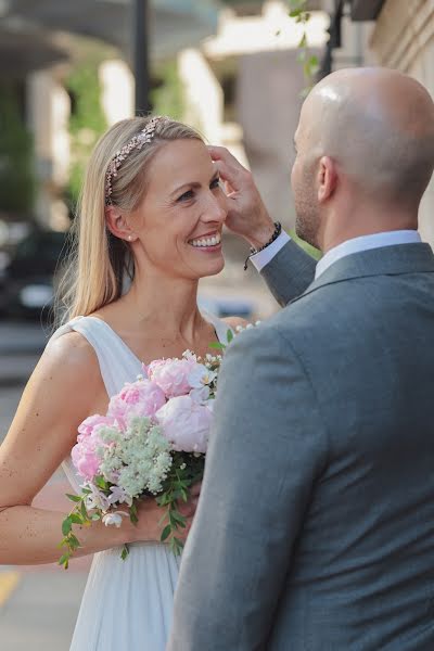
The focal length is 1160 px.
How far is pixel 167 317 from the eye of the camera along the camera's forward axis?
9.81 feet

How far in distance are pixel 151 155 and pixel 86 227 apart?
0.92ft

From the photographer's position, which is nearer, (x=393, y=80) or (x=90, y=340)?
(x=393, y=80)

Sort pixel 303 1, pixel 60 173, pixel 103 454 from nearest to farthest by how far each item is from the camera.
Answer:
pixel 103 454, pixel 303 1, pixel 60 173

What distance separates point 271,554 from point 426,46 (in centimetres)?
265

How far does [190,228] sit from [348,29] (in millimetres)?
5094

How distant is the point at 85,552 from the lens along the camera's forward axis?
2.63 metres

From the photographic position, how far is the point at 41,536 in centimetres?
265

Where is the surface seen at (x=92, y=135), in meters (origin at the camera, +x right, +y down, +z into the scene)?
(-4.28, -6.55, 39.88)

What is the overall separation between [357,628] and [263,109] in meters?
11.8

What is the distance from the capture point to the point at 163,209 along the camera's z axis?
9.48ft

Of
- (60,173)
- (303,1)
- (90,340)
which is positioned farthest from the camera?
(60,173)

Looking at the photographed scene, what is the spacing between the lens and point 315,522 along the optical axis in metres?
1.75

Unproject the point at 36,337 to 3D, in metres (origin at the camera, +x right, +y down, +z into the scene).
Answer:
(-2.86, 0.20, 18.34)

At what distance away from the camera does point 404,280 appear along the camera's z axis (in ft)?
5.91

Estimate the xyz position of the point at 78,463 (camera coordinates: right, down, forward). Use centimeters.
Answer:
(-28, 28, 238)

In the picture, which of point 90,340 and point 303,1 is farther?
point 303,1

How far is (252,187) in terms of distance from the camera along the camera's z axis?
3145 millimetres

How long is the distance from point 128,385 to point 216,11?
26.5m

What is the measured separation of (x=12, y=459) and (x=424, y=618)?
46.1 inches

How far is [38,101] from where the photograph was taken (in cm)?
4350

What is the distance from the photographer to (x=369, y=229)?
1807 millimetres

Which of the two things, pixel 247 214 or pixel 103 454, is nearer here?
pixel 103 454
